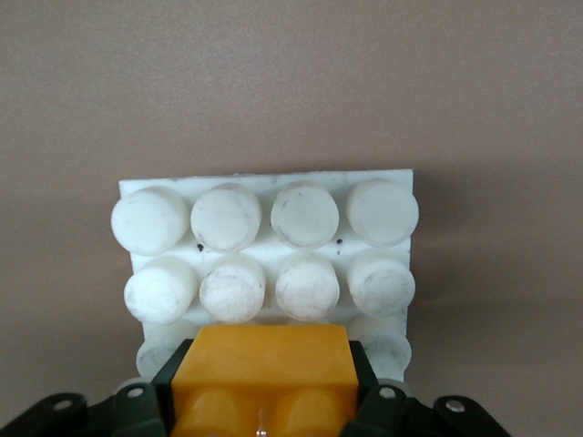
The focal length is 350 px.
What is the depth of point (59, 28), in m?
0.139
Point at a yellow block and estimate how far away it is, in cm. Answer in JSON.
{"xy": [258, 381], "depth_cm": 10.9}
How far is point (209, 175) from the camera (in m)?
0.155
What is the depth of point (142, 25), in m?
0.139
